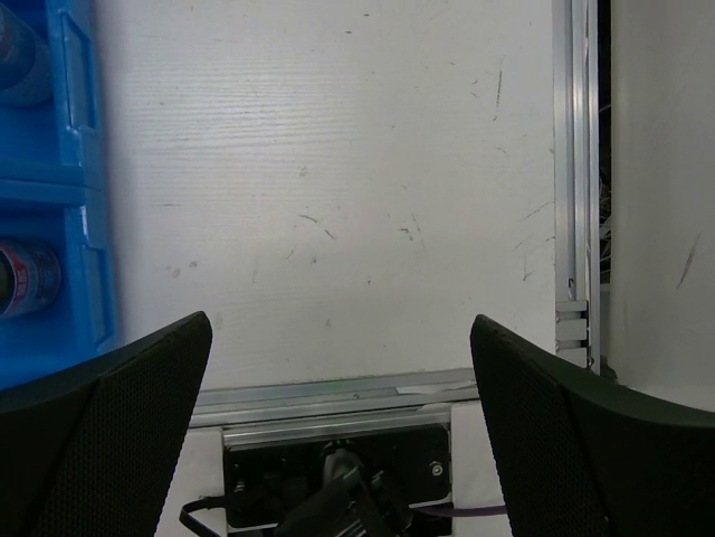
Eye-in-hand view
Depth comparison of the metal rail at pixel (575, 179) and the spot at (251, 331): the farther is the metal rail at pixel (575, 179).
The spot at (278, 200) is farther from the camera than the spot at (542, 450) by 278 mm.
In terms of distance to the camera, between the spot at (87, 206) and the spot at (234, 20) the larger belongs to the spot at (234, 20).
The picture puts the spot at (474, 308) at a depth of 403 mm.
